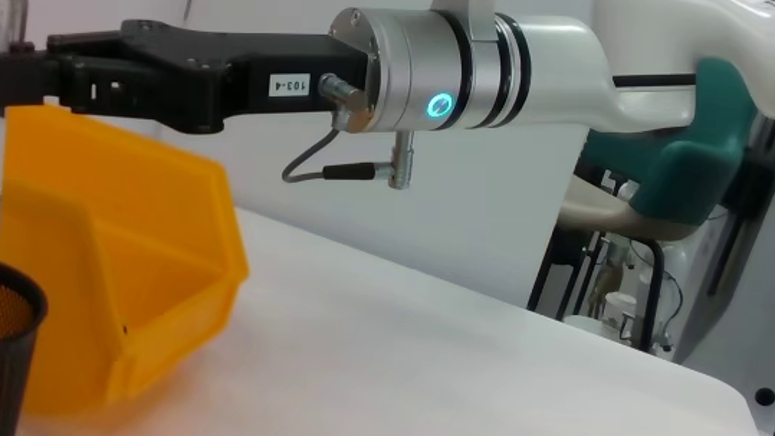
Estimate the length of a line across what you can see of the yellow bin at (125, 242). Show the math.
Real size ≈ 17.2 cm
Edges: (112, 424), (131, 132)
Apparent size = √((131 − 112)² + (424 − 132)²) = 293 px
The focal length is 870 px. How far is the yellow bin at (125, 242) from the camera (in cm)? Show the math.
Depth = focal length × real size ÷ apparent size = 870 × 17.2 ÷ 293 = 51.1 cm
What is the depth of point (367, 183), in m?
0.849
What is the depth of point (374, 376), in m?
0.594
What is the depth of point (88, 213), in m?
0.404
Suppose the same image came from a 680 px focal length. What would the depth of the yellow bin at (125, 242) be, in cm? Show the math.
Depth = focal length × real size ÷ apparent size = 680 × 17.2 ÷ 293 = 39.9 cm
